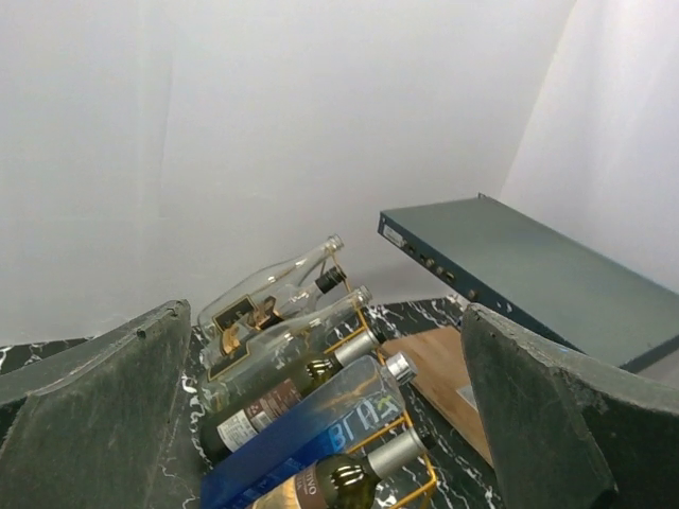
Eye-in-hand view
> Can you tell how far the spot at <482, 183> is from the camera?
Estimated at 1110 millimeters.
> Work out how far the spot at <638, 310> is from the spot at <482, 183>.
535 millimeters
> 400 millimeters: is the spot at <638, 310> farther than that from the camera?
Yes.
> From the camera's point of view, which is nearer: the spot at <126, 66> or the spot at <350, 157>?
Going with the spot at <126, 66>.
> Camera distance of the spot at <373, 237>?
Close to 1029 millimeters.
